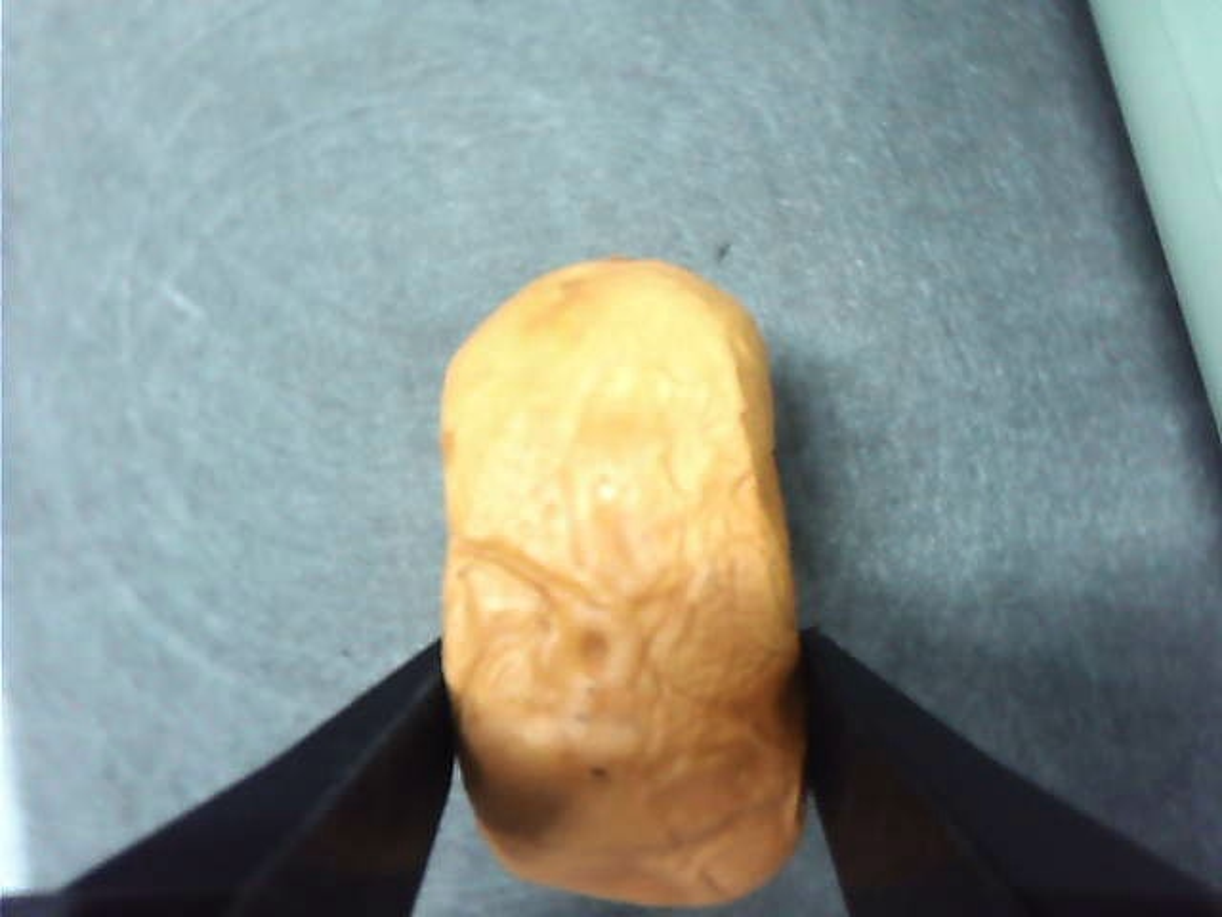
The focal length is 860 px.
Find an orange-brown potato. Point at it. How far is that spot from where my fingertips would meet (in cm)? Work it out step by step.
Where the fingertips would meet: pixel (633, 661), depth ≈ 12.3 cm
Orange-brown potato: pixel (613, 554), depth ≈ 9.7 cm
Forward = object depth − fingertip depth = 9.7 − 12.3 = -2.6 cm
Right of the fingertips ≈ -0.2 cm
Down from the fingertips ≈ -1.8 cm
Distance = √(forward² + right² + down²) = √((-2.6)² + (-0.2)² + (-1.8)²) = 3.2 cm
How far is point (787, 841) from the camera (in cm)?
10.4
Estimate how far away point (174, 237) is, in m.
0.159
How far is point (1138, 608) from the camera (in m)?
0.149
